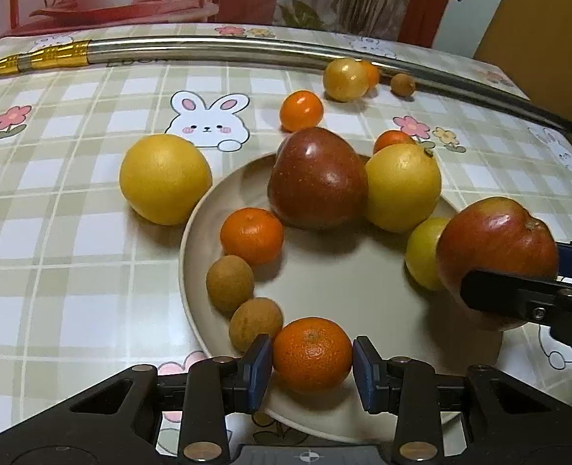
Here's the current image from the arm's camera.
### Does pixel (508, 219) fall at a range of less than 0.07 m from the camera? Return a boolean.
false

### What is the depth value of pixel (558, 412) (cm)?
~5.6 cm

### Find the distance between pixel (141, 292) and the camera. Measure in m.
~0.193 m

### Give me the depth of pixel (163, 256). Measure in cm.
~21.0 cm

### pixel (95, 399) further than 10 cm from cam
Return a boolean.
false

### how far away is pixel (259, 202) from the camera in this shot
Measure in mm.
~236 mm

